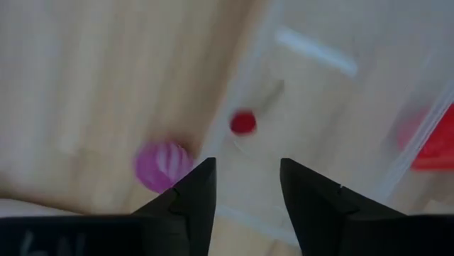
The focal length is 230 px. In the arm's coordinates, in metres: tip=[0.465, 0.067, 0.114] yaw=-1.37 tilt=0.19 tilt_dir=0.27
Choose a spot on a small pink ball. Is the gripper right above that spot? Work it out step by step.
Small pink ball: at (164, 162)
Where the gripper would land: (241, 132)
Gap right in the image ≈ -0.064 m
Gap up in the image ≈ -0.020 m
Image right, in the arm's axes = (cos(yaw), sin(yaw)) = (cos(-1.37), sin(-1.37)) = (0.199, -0.980)
Image up, in the arm's axes = (-sin(yaw), cos(yaw)) = (0.980, 0.199)
Move = gap right * image right + gap up * image up = -0.064 * (0.199, -0.980) + (-0.020) * (0.980, 0.199) = (-0.032, 0.059) m
Goal = tip + move = (0.465, 0.067) + (-0.032, 0.059) = (0.433, 0.126) m
Distance to move = sqrt((-0.032)^2 + 0.059^2) = 0.067 m
Lined up (within 0.02 m)? 0.067 >= 0.02, so no
